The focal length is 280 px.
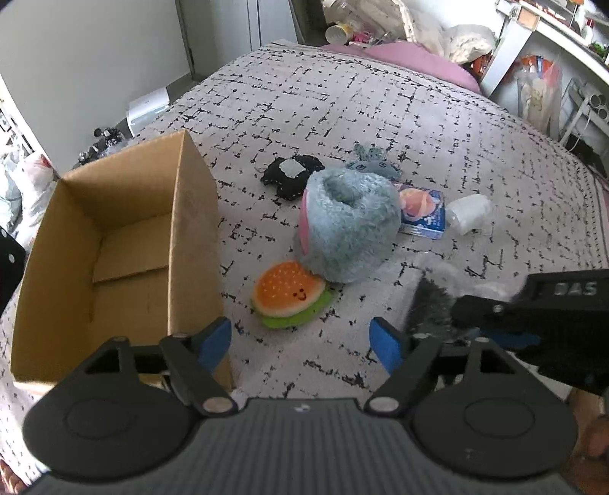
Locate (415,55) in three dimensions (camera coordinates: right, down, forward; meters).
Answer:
(0.245, -0.426, 0.461)

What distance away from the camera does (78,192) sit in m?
0.217

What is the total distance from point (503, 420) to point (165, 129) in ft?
1.455

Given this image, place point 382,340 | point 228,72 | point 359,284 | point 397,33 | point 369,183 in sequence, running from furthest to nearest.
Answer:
point 397,33
point 228,72
point 359,284
point 369,183
point 382,340

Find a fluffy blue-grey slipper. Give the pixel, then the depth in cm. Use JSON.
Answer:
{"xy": [348, 225], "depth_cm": 18.5}

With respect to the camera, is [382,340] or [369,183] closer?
[382,340]

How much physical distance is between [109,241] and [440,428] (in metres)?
0.327

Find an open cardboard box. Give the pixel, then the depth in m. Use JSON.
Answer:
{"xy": [114, 251], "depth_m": 0.254}

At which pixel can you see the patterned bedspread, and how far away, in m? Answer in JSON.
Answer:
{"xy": [343, 103], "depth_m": 0.361}

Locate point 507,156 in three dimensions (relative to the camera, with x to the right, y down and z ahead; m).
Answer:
(0.296, -0.141, 0.310)

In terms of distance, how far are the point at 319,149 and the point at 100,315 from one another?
0.988 ft

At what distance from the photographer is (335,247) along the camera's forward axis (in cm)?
19.0

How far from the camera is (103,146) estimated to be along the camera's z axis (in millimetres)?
919

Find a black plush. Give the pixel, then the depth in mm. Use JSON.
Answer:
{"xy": [291, 175], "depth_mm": 276}

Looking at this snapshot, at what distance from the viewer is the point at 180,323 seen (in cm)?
13.4

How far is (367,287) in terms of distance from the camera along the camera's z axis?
0.740 ft

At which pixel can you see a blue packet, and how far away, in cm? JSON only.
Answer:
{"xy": [423, 213], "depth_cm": 23.7}

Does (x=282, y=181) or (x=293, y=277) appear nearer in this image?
(x=293, y=277)

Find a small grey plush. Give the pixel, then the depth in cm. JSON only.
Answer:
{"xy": [375, 162], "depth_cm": 28.3}

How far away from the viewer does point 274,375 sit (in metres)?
0.197

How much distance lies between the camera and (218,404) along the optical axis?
5.9 centimetres

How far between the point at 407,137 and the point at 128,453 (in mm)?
383

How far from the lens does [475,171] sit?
0.959 feet
